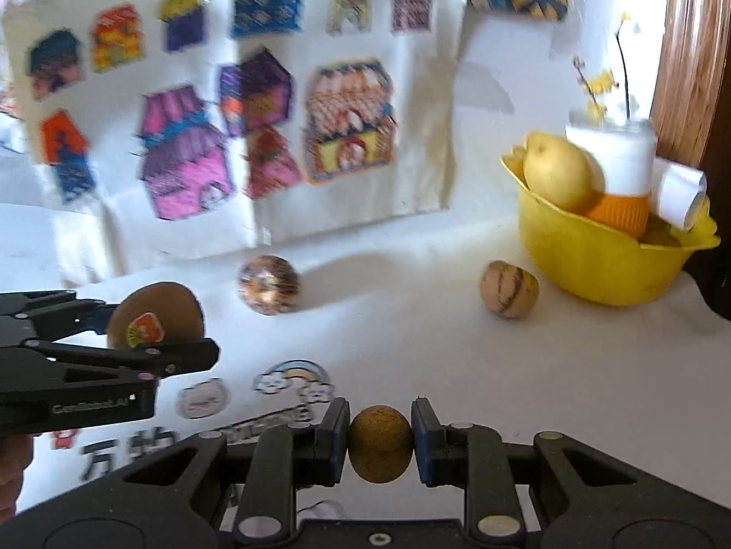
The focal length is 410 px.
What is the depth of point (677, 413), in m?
0.25
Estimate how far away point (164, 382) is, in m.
0.28
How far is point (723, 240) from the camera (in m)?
0.43
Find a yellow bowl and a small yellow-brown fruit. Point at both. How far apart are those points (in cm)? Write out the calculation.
Yellow bowl: at (588, 258), depth ≈ 29.2 cm
Small yellow-brown fruit: at (507, 288), depth ≈ 30.7 cm
Offset across the image ≈ 7.1 cm
Depth offset = 30.7 − 29.2 = 1.5 cm
Total distance = √(offset across the image² + depth offset²) = √(7.1² + 1.5²) = 7.3 cm
